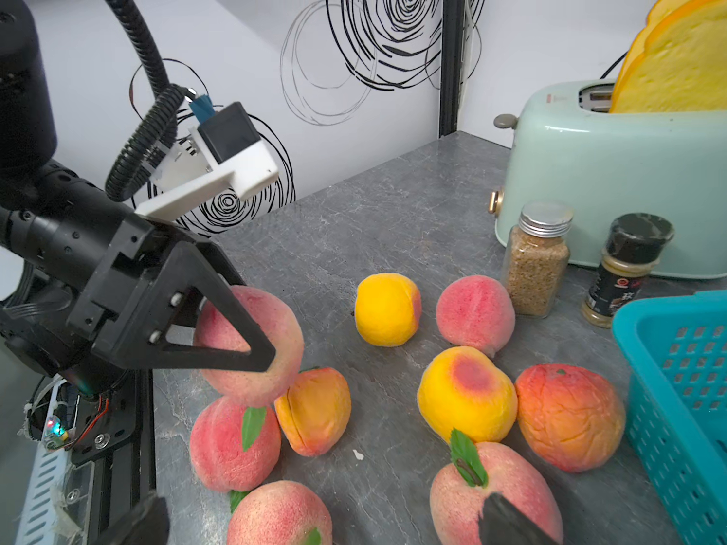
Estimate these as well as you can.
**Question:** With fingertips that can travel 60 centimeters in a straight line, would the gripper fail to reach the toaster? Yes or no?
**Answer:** No.

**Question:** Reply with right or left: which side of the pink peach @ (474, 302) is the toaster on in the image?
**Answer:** Right.

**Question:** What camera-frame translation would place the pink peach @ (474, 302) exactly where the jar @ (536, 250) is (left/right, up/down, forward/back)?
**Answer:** 6.2 centimeters right, 4.7 centimeters up and 0.6 centimeters forward.

